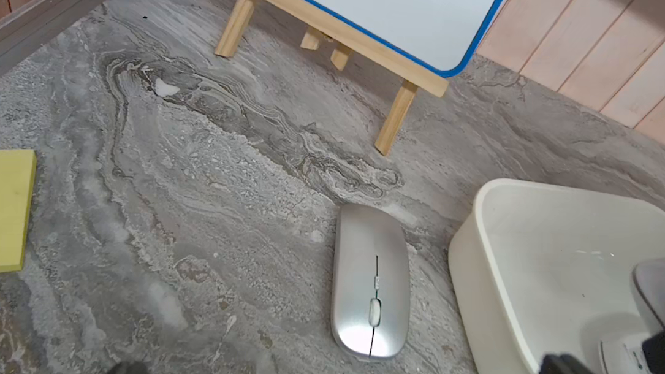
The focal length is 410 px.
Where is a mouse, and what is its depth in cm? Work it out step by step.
Location: (372, 274)
Edges: (369, 358), (374, 208)
Apparent size = sqrt((374 - 369)^2 + (358 - 208)^2) = 150 px
Physical size ≈ 10.1 cm
Depth = focal length * physical size / apparent size = 410 * 10.1 / 150 = 27.6 cm
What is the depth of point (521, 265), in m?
0.361
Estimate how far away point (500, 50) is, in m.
0.601
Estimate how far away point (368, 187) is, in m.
0.360
